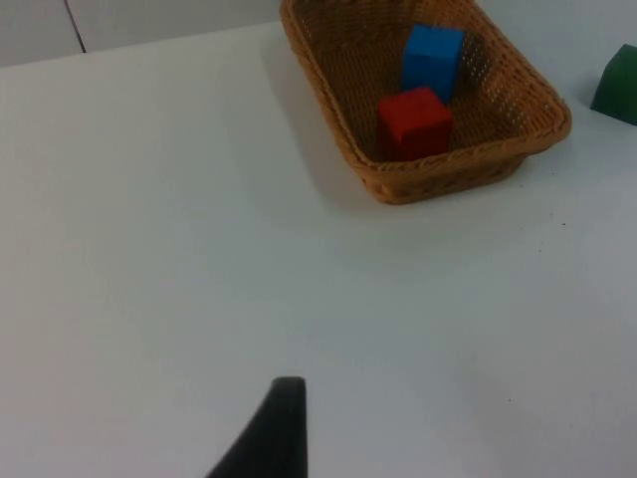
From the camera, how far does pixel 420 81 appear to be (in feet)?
1.976

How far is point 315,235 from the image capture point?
525 mm

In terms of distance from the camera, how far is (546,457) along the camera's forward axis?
1.302 feet

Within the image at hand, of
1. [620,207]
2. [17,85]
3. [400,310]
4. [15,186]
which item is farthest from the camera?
[17,85]

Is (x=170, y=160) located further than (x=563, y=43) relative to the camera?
No

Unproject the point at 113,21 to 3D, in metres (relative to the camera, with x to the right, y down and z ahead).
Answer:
(-0.236, -0.258, 0.695)

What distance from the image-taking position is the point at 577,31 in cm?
70.9

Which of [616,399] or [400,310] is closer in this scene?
[616,399]

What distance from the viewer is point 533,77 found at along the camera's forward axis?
0.547m

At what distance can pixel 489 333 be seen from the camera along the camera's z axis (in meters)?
0.457

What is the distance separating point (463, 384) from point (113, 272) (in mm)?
291

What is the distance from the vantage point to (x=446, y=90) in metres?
0.601

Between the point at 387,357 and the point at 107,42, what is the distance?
1.666 feet

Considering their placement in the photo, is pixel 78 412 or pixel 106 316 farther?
pixel 106 316

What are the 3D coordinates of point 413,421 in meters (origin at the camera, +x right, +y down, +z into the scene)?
(0.061, 0.116, 0.414)

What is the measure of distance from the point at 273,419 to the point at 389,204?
456mm

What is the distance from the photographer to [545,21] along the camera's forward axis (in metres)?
0.724

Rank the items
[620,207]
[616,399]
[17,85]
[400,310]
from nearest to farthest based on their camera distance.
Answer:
[616,399], [400,310], [620,207], [17,85]

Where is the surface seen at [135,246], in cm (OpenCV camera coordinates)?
(-16.0, -0.3, 52.3)

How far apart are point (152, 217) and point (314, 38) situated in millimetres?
279

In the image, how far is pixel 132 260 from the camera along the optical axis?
513 mm

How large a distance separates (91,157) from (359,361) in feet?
1.116

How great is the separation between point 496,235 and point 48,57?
1.769 ft
